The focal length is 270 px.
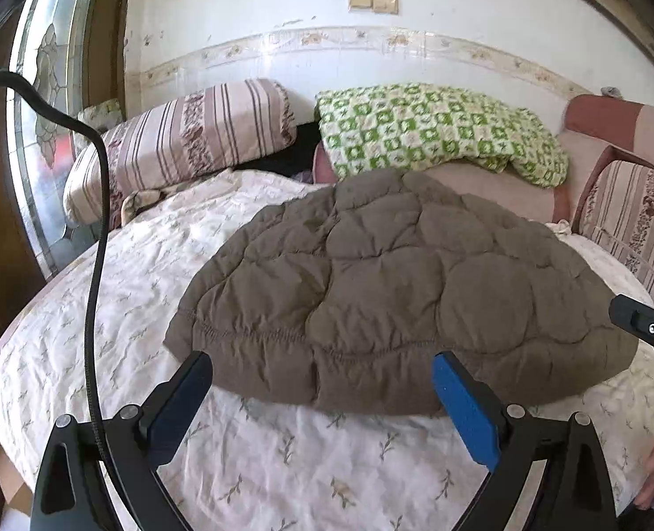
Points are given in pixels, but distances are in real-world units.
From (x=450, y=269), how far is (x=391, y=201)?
0.117m

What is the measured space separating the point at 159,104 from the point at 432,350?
1.287 meters

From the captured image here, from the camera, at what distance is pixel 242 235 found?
1.047 ft

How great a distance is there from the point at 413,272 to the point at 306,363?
109 millimetres

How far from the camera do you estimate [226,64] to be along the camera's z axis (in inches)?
30.19

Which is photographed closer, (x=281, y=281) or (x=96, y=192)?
(x=281, y=281)

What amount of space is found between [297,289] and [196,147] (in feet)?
1.955

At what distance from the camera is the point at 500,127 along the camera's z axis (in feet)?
1.643

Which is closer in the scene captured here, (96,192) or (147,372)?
(147,372)

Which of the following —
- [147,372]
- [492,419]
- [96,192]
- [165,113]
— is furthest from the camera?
[165,113]

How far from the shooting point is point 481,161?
22.74 inches

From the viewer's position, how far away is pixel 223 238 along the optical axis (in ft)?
1.573

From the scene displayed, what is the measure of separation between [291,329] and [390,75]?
925 millimetres

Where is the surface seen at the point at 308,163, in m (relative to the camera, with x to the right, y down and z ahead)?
(-0.054, -0.297, 0.749)

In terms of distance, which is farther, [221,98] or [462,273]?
[221,98]

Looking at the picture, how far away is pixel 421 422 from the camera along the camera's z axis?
0.611ft

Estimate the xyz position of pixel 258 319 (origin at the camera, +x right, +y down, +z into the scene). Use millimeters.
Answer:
(-51, 39, 193)

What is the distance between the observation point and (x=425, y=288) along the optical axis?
0.647 feet

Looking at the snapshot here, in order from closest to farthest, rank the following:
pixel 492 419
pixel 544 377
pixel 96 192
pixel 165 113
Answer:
pixel 492 419
pixel 544 377
pixel 96 192
pixel 165 113

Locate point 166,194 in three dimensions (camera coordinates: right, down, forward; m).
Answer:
(-0.436, -0.197, 0.632)

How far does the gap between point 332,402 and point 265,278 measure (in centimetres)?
11.5

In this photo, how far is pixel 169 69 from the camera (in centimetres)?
77.1

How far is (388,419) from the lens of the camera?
192mm
